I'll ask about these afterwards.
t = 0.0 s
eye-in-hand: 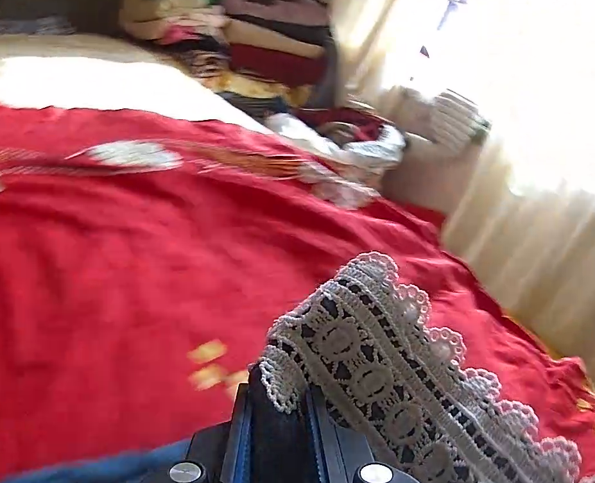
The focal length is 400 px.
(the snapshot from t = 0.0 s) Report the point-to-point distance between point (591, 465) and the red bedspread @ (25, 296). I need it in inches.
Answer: Somewhere around 18.0 inches.
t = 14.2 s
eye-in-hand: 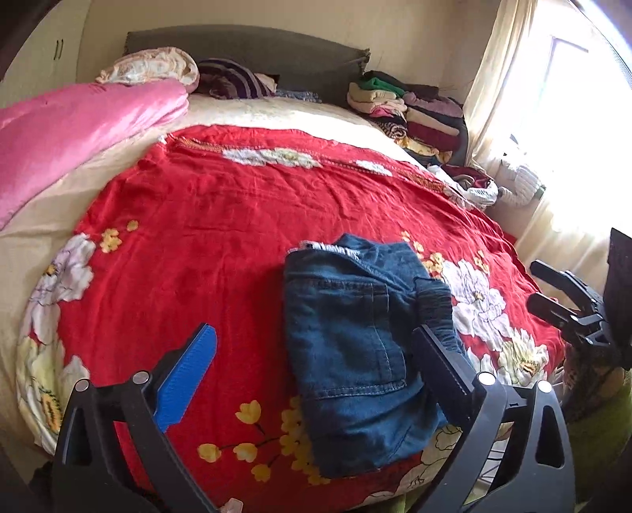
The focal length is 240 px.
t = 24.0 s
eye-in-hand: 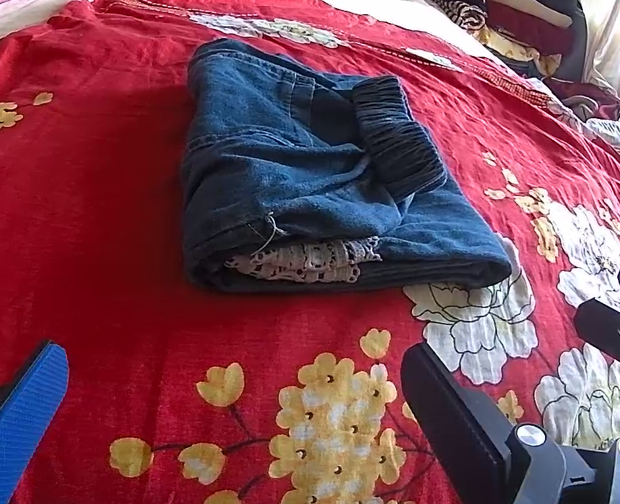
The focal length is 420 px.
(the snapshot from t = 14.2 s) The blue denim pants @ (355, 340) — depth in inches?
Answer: Estimated at 7.0 inches.
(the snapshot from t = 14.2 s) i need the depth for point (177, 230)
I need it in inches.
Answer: The camera is 9.9 inches from point (177, 230).
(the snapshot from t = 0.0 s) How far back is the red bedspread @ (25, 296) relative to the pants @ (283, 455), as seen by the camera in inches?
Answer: Roughly 3.5 inches.
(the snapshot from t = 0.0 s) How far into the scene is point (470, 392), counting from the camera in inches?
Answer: I'd estimate 4.4 inches.
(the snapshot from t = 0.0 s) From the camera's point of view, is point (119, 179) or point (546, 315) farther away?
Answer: Point (546, 315), I'd say.
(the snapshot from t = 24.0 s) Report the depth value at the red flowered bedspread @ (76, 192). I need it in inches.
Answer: 7.7 inches or so.
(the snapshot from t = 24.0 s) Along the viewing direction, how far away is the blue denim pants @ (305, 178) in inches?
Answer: Maybe 7.0 inches.
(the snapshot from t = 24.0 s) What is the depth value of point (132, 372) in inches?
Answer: Point (132, 372) sits about 5.9 inches away.
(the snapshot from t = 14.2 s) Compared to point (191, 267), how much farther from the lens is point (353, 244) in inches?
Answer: Depth difference is 2.5 inches.
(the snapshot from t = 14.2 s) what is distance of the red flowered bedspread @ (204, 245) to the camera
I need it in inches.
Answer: It's roughly 9.7 inches from the lens.
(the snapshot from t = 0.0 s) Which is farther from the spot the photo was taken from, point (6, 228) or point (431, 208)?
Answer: Point (431, 208) sits farther back.
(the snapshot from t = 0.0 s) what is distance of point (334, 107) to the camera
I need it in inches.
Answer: It's 71.1 inches away.
